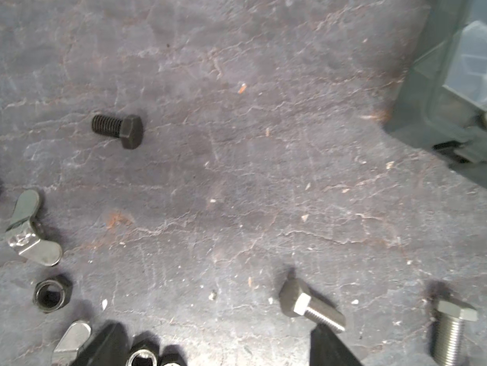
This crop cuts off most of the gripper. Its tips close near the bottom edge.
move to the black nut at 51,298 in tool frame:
left 116mm, down 62mm, forward 76mm
